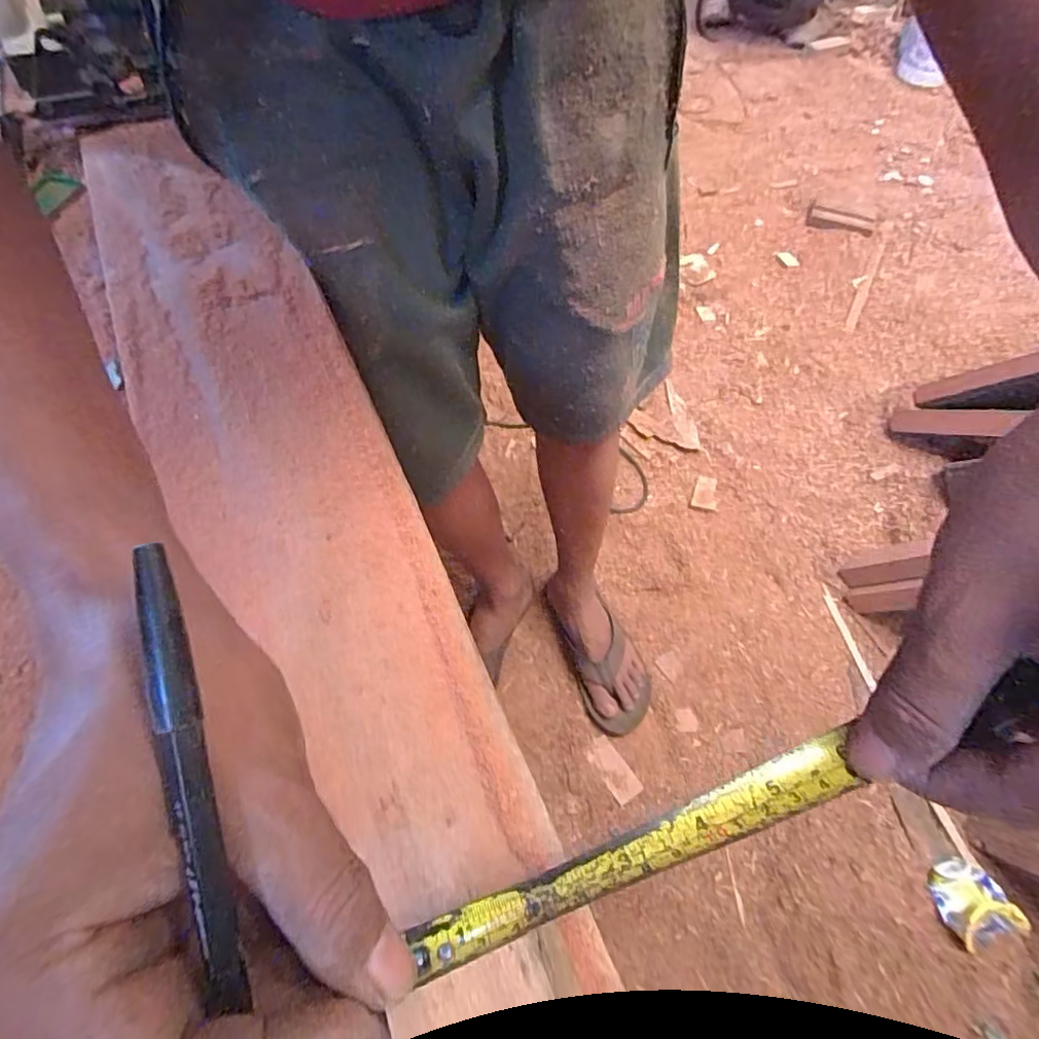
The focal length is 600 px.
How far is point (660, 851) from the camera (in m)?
0.17
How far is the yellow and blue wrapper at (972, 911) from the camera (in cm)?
73.5
